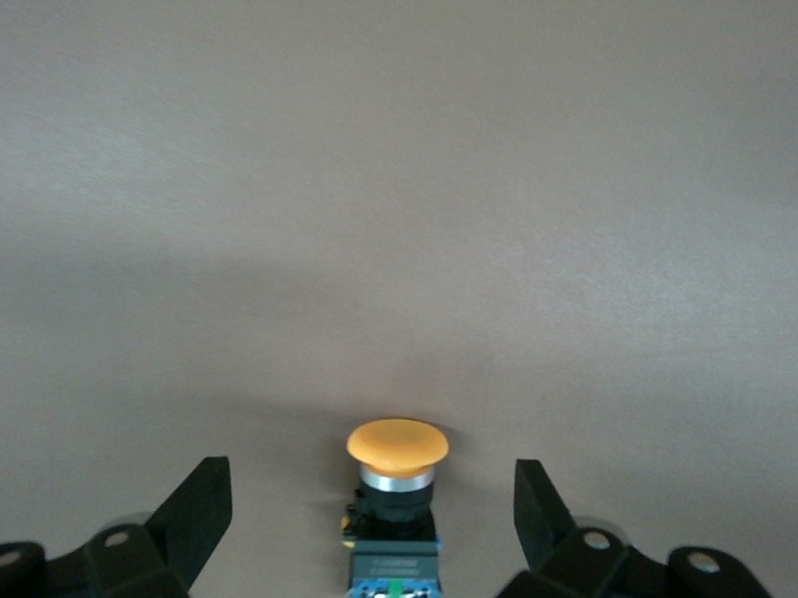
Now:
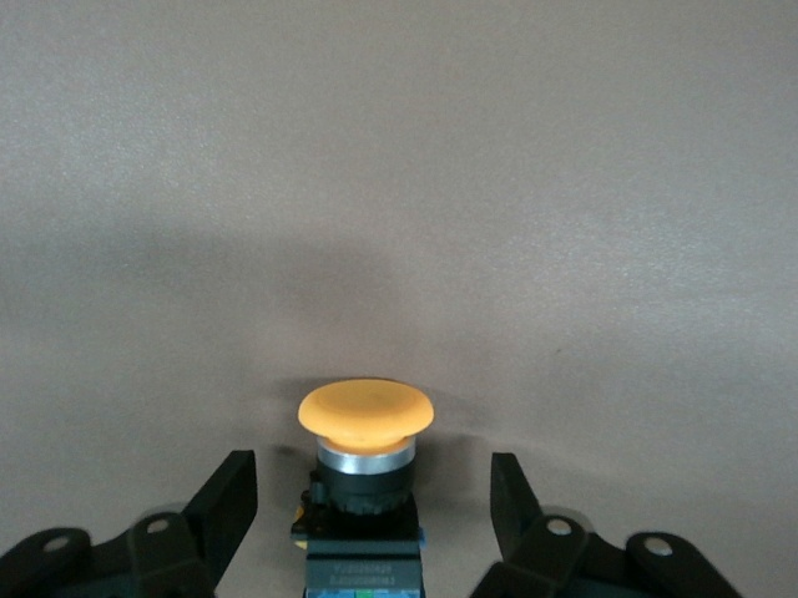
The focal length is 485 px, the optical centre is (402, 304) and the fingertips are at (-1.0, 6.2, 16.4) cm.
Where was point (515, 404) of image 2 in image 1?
[510, 438]
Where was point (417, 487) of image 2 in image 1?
[434, 501]
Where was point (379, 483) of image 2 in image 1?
[408, 498]
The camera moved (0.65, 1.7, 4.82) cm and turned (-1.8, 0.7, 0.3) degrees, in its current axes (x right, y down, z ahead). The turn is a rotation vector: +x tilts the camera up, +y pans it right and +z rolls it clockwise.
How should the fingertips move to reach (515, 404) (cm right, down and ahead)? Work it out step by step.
Match in image 1: (510, 438)
Lens distortion: small
With the camera's turn undone = (510, 438) rotated by (1.8, -0.7, -0.3) degrees = (504, 421)
Shift in y = 421 - 404 = 17 px
Pixels from centre = 421 - 304 = 117 px
Depth = (focal length · move down - pixels from centre · move ahead) / shift = (485 · 1.7 - 117 · 4.82) / 17 = (824.5 - 563.94) / 17 = 260.56 / 17 = 15.3 cm
Right of the camera = (x - centre x) · depth / focal length = (515 - 402) · 15.3 / 485 = 3.6 cm
Down from the camera = (y - centre y) · depth / focal length = (404 - 304) · 15.3 / 485 = 3.2 cm
From the fingertips = (right, down, depth) - fingertips = (3.6, 3.2, 15.3) - (-1.0, 6.2, 16.4) = (4.6, -3.0, -1.1) cm
Between the fingers? no
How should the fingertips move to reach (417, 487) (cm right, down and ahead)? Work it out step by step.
Match in image 1: (434, 501)
Lens distortion: small
With the camera's turn undone = (434, 501) rotated by (1.8, -0.7, -0.3) degrees = (429, 483)
Shift in x = 429 - 417 = 12 px
Pixels from centre = 429 - 402 = 27 px
Depth = (focal length · move right - pixels from centre · move ahead) / shift = (485 · 0.65 - 27 · 4.82) / 12 = (315.25 - 130.14) / 12 = 185.11 / 12 = 15.4 cm
Right of the camera = (x - centre x) · depth / focal length = (417 - 402) · 15.4 / 485 = 0.5 cm
Down from the camera = (y - centre y) · depth / focal length = (487 - 304) · 15.4 / 485 = 5.8 cm
From the fingertips = (right, down, depth) - fingertips = (0.5, 5.8, 15.4) - (-1.0, 6.2, 16.4) = (1.5, -0.4, -1.0) cm
Between the fingers? yes
